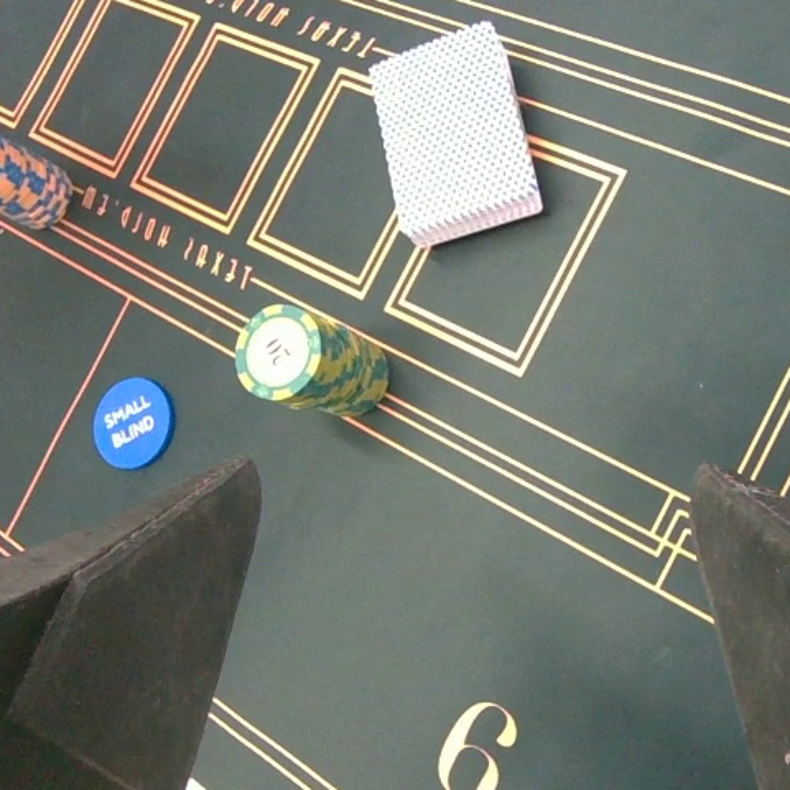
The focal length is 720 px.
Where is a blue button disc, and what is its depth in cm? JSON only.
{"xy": [130, 415], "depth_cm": 38.0}
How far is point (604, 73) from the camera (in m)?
0.34
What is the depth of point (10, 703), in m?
0.07
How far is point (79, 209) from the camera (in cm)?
41.8
